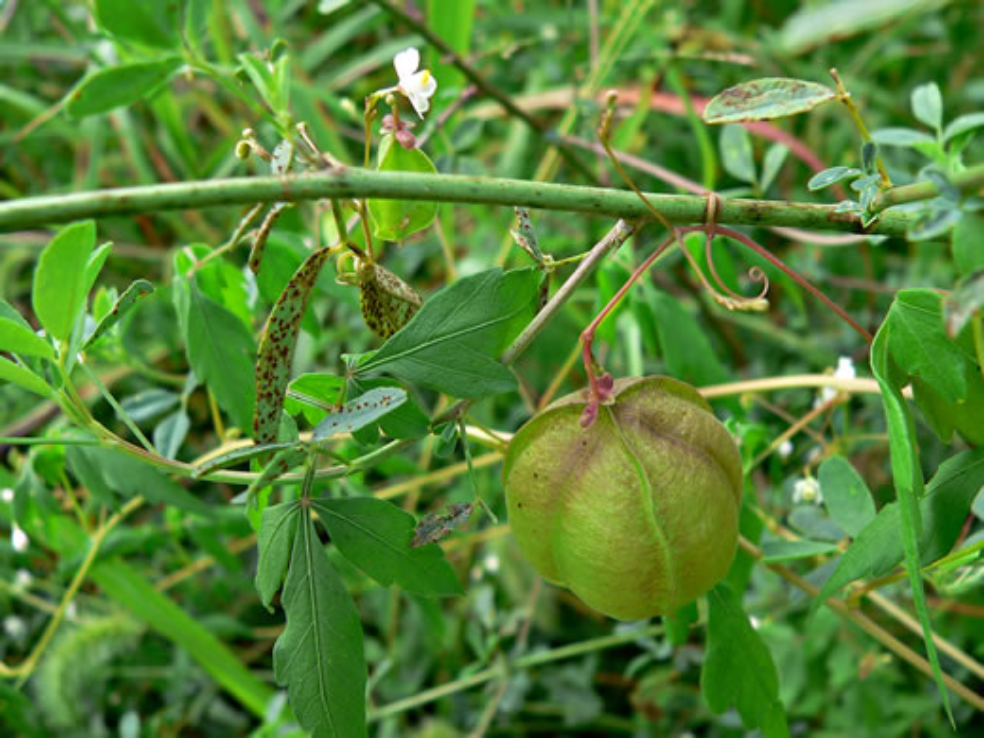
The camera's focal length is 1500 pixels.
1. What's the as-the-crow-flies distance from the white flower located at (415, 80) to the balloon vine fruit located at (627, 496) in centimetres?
5.8 cm
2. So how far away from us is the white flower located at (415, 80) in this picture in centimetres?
18.3 cm
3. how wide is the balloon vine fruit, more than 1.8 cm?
Yes
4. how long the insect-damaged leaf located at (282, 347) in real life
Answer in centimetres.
2.4 cm
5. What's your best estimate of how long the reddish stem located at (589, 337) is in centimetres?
2.7 cm
